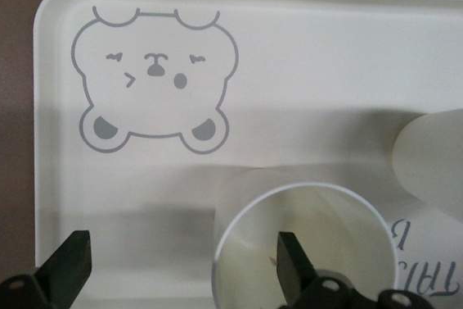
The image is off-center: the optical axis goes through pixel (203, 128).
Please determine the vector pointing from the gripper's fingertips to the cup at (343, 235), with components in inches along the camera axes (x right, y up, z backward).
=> (3.5, 0.1, -0.6)
